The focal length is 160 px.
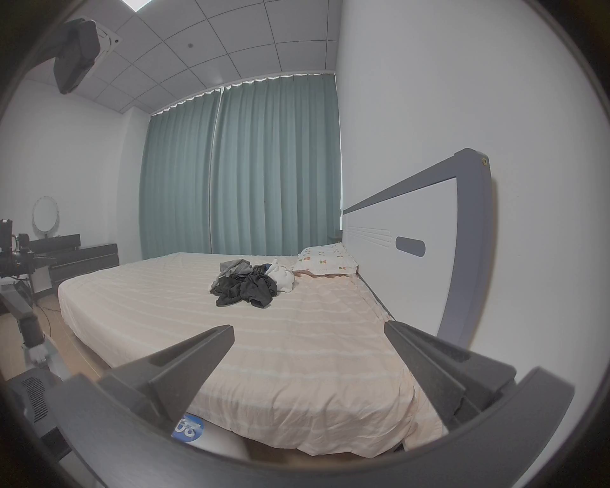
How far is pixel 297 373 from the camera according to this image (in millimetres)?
310

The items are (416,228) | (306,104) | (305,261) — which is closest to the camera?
(416,228)

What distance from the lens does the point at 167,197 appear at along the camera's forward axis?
203.7 centimetres

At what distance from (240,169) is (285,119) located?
873 millimetres

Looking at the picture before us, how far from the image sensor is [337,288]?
0.814 m

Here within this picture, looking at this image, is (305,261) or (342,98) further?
(342,98)

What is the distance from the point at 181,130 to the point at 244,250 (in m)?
2.212

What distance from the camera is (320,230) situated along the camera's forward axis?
6.594 feet

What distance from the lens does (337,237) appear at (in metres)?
1.721

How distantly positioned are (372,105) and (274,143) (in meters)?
1.562

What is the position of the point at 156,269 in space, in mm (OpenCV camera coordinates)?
(-1178, 201, 1028)

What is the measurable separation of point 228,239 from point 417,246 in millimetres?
2134

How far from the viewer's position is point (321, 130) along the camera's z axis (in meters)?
1.812

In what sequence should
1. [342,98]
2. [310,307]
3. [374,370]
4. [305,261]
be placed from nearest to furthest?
[374,370]
[310,307]
[305,261]
[342,98]

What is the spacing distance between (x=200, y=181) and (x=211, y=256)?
1.171 meters

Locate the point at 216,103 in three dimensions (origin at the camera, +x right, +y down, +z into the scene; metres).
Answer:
(-1.324, -2.123, 1.812)

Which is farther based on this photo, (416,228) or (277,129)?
(277,129)

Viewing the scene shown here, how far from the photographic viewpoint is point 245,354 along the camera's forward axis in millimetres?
363

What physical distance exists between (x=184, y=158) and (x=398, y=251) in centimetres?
286.5

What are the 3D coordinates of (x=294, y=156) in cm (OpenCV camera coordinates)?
(-12.8, -108.2, 187.9)

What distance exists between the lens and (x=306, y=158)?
6.158 ft

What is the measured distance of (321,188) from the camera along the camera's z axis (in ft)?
6.311
